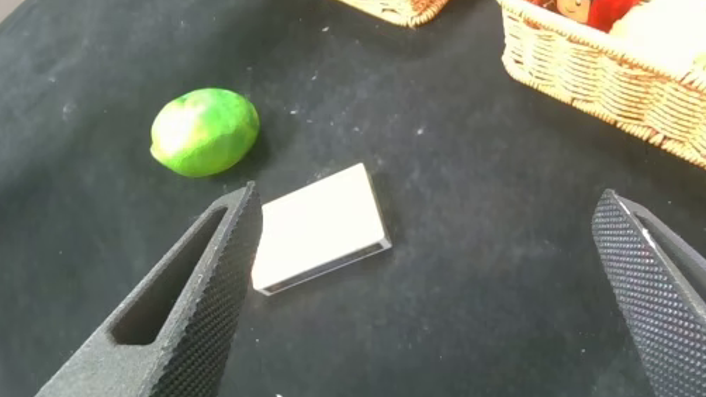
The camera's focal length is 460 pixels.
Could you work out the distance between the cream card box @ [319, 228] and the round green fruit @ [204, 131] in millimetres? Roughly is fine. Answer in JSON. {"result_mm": 117}
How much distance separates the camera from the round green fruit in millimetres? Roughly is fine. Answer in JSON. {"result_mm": 337}
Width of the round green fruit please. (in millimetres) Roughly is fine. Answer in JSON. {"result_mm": 80}
